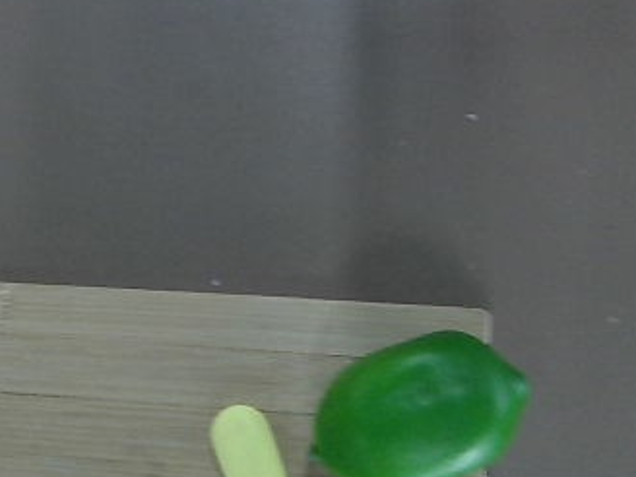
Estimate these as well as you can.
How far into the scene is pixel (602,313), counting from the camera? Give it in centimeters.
I'd say 34.8cm.

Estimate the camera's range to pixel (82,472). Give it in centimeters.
Roughly 32.5cm.

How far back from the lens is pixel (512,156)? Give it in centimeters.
That's 35.3cm.

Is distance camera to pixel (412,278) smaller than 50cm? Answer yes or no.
yes

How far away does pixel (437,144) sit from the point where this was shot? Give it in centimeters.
Depth: 35.3cm.

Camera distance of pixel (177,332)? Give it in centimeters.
Pixel (177,332) sits about 33.0cm away.

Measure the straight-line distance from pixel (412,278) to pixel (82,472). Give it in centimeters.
Roughly 14.5cm in a straight line.

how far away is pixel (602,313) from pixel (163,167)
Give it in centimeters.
roughly 17.6cm

